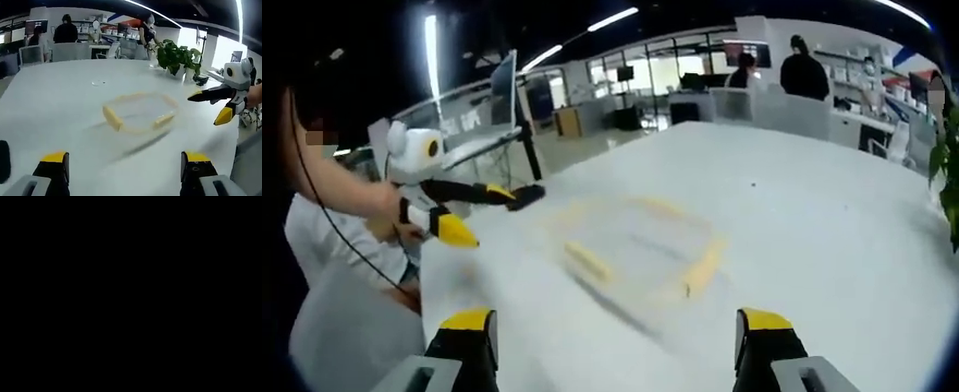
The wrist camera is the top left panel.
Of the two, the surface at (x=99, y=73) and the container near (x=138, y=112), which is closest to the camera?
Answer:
container near (x=138, y=112)
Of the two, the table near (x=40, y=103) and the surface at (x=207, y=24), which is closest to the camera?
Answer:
table near (x=40, y=103)
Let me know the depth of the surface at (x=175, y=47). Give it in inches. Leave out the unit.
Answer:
30
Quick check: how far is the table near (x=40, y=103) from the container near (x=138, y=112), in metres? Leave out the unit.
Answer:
0.32
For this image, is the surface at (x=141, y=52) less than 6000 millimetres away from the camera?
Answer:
yes
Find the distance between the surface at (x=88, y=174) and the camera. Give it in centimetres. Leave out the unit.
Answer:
15
